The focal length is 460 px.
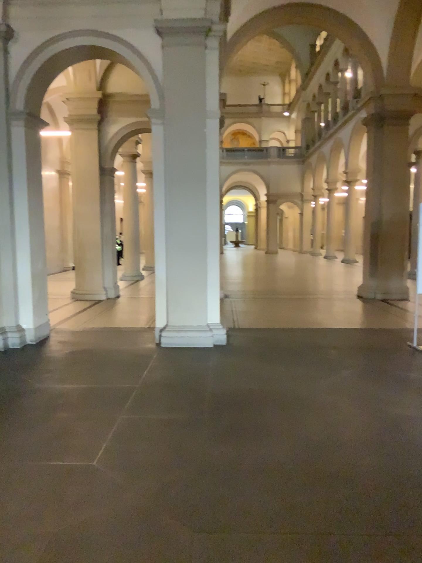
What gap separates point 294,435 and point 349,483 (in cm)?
70

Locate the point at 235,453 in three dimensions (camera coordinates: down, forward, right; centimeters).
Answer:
(124, 323, 17)

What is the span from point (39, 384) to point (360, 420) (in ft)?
10.0

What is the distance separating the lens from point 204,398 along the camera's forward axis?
4.32m

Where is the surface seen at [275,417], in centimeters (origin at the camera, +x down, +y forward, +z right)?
(118, 384, 53)

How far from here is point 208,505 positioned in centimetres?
262

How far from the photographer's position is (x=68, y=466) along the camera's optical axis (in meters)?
3.06

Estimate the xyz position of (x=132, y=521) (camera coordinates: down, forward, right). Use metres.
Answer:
(1.31, 2.48, -0.42)

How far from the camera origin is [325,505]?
2625 mm

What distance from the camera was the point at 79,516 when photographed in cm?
252

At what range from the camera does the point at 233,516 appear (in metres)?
2.52

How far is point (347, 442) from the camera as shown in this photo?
3.39 m

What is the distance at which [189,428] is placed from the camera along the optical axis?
3.64 meters

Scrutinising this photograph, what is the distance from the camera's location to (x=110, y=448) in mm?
3312
